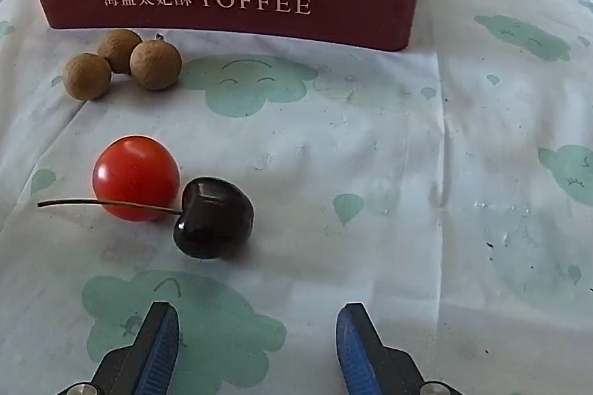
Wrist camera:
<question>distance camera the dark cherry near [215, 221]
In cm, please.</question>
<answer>In camera coordinates, the dark cherry near [215, 221] has a depth of 13 centimetres.</answer>
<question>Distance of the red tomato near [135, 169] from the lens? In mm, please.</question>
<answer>In camera coordinates, the red tomato near [135, 169] has a depth of 137 millimetres.</answer>
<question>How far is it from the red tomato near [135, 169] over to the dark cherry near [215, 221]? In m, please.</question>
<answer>The actual distance between the red tomato near [135, 169] and the dark cherry near [215, 221] is close to 0.03 metres.</answer>
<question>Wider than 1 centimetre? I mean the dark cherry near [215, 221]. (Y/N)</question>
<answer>Y</answer>
